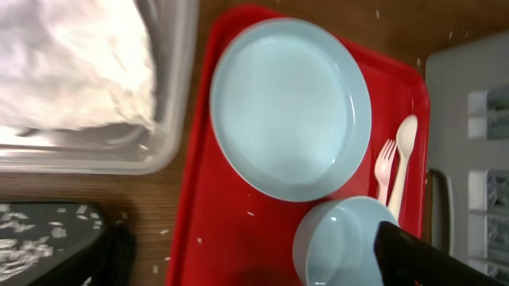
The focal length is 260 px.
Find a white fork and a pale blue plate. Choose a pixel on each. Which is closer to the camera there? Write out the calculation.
White fork: pixel (386, 156), depth ≈ 31.8 cm
Pale blue plate: pixel (290, 106), depth ≈ 27.8 cm
Depths: 27.8 < 31.8
Closer to the camera: pale blue plate
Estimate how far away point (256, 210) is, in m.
0.26
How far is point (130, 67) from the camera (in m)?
0.20
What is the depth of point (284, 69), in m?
0.28
